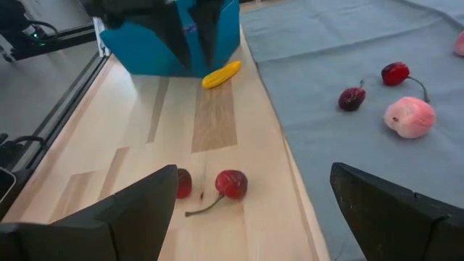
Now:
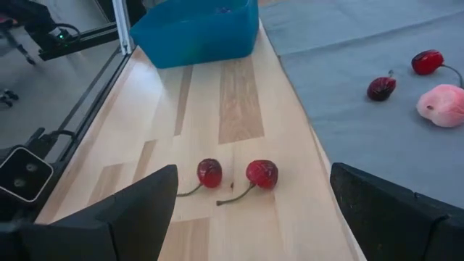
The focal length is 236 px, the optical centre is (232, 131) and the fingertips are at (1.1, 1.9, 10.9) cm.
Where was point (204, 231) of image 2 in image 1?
[172, 243]
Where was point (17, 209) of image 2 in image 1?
out of view
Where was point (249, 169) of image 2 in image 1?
[218, 179]
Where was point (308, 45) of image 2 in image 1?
[285, 52]
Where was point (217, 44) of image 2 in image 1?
[194, 51]
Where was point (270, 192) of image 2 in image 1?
[239, 202]
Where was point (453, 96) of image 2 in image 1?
[416, 109]
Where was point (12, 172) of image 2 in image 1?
out of view
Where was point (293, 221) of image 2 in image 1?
[261, 232]
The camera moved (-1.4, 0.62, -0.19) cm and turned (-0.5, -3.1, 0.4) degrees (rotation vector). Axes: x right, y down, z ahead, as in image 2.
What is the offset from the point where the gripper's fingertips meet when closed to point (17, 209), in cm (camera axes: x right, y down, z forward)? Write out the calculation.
Match in image 1: out of view, so can't triangulate
Depth ≈ 21.9 cm
Right of the camera ≈ -20.2 cm
Down from the camera ≈ 7.3 cm
From the fingertips = (right, down, depth) - fingertips = (-20.2, 7.3, 21.9) - (1.1, 1.9, 10.9) = (-21.3, 5.4, 11.0) cm
If I closed now, would that point be between the fingertips? no
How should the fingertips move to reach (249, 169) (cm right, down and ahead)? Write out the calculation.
Match in image 1: (218, 179)
Lens distortion: small
With the camera's turn undone = (218, 179) rotated by (0.5, 3.1, -0.4) degrees = (231, 177)
Parallax in x = 231 - 249 = -18 px
Pixels from centre = 231 - 232 = -1 px
Depth = (focal length × move right - pixels from centre × move ahead) / parallax = (236 × (-1.4) - (-1) × (-0.19)) / (-18) = (-330.4 - 0.19) / (-18) = -330.59 / (-18) = 18.4 cm
Right of the camera = (x - centre x) × depth / focal length = (249 - 232) × 18.4 / 236 = 1.3 cm
Down from the camera = (y - centre y) × depth / focal length = (169 - 131) × 18.4 / 236 = 3.0 cm
From the fingertips = (right, down, depth) - fingertips = (1.3, 3.0, 18.4) - (1.1, 1.9, 10.9) = (0.2, 1.1, 7.5) cm
If I closed now, would that point be between the fingertips? no
